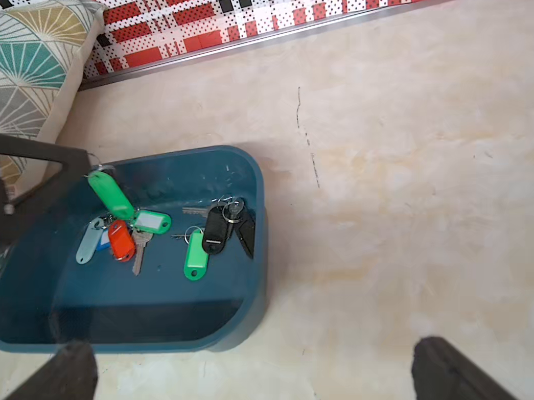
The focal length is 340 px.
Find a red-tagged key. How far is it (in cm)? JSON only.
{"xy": [122, 244], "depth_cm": 36.4}
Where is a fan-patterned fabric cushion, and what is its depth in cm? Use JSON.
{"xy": [6, 82], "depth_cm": 41.9}
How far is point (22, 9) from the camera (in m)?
0.492
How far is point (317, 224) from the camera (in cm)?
32.5
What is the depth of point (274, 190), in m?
0.361
